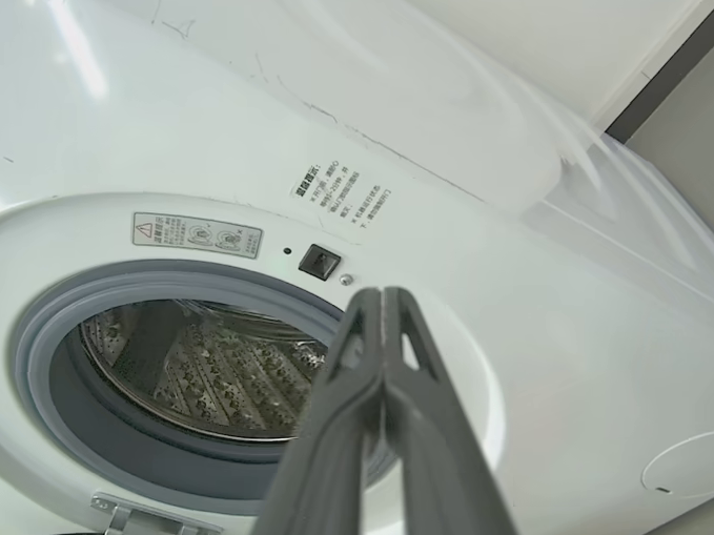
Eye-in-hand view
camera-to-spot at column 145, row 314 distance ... 79 cm
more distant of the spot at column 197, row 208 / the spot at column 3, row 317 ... the spot at column 3, row 317
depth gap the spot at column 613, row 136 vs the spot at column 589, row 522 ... 37 cm
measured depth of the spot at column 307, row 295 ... 36 cm
